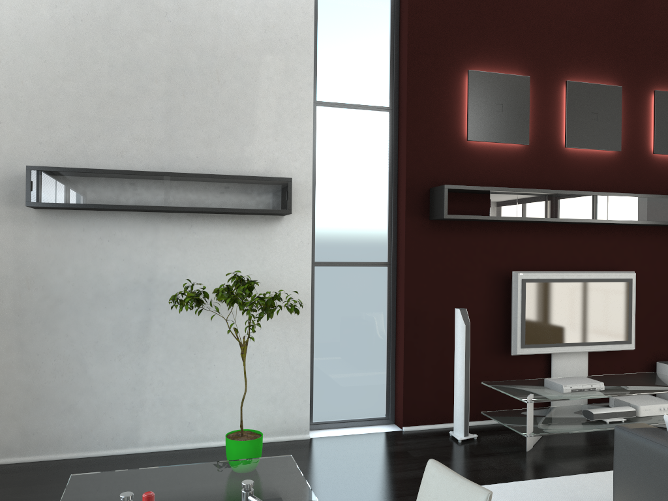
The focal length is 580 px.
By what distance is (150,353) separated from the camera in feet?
15.7

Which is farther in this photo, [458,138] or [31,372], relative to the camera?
[458,138]

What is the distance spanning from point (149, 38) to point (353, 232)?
96.3 inches

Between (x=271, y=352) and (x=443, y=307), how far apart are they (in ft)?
5.57

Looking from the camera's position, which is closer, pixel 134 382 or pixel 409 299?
pixel 134 382

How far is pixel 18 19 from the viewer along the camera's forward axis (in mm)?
4511

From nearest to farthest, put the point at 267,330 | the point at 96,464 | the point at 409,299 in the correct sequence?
the point at 96,464, the point at 267,330, the point at 409,299

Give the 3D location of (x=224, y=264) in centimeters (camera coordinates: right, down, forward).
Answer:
(-94, 12, 496)

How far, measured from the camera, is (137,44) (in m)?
4.76

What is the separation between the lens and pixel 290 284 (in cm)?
512

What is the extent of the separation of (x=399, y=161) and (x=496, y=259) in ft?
4.46

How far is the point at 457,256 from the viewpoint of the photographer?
219 inches

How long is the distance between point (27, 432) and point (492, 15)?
5546mm

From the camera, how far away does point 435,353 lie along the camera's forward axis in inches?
217

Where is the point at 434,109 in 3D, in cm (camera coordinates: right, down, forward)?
(96, -134, 550)

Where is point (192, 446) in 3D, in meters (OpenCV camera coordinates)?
(-1.19, 1.65, 4.87)

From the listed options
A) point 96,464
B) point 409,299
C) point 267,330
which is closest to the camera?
point 96,464

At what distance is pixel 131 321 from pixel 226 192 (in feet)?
4.34

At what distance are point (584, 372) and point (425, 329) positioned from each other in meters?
1.81

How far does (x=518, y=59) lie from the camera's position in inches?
226

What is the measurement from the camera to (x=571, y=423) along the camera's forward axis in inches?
206

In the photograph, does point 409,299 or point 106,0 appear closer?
point 106,0

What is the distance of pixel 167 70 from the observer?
482 centimetres
